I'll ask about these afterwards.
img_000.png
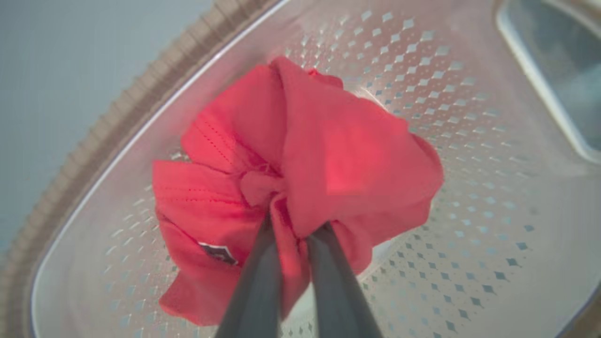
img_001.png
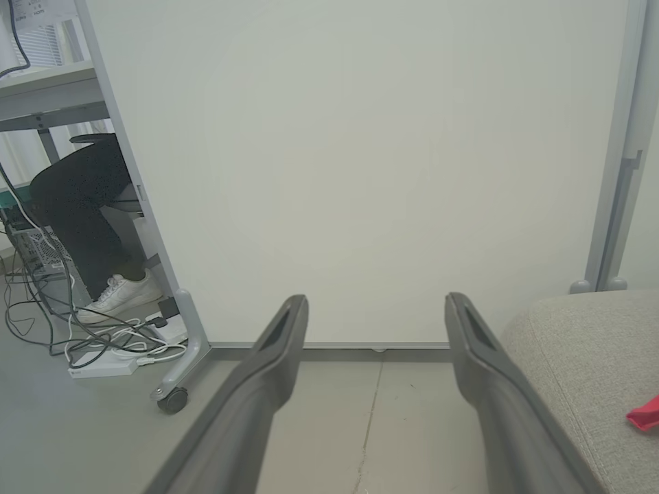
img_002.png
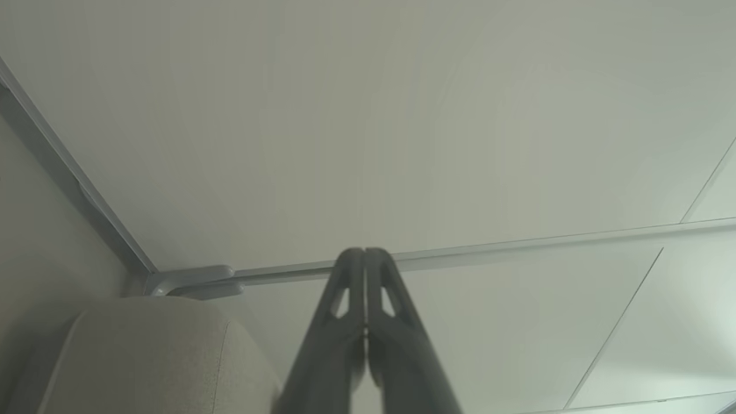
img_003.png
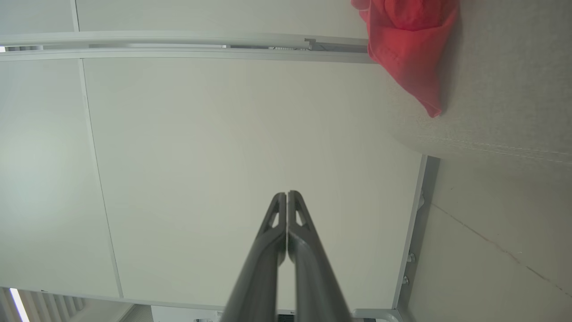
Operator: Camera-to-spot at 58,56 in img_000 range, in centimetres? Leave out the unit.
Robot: 20.5
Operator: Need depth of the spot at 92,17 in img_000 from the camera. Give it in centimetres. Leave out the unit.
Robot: 20.3
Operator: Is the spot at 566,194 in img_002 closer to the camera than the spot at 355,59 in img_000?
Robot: Nope
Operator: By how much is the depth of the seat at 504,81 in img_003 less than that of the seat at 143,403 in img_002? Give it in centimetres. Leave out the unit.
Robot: 34.1
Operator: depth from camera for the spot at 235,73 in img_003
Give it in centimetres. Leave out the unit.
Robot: 71.9
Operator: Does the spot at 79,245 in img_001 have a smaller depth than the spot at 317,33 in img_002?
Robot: Nope
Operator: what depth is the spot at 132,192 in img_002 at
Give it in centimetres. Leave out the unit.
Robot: 77.2
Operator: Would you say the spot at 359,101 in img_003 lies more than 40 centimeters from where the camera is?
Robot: Yep
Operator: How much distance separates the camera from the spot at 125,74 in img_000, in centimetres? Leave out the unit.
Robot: 21.4
